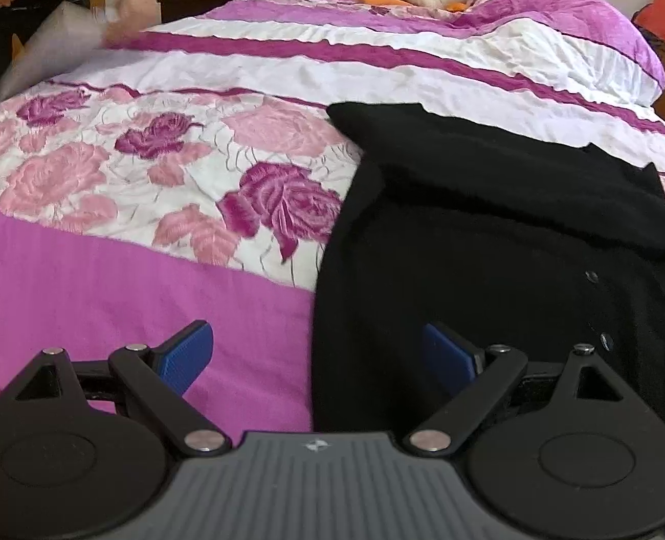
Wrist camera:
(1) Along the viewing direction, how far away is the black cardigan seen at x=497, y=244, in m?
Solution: 0.271 meters
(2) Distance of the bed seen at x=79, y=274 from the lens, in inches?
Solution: 8.6 inches
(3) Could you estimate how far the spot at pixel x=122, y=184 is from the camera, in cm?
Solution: 28.5 centimeters
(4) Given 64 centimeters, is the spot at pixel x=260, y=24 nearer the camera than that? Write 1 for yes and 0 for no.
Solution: 0
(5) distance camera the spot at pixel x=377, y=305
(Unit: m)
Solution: 0.225 meters
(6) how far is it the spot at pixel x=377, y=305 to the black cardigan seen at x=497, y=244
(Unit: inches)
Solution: 4.6 inches
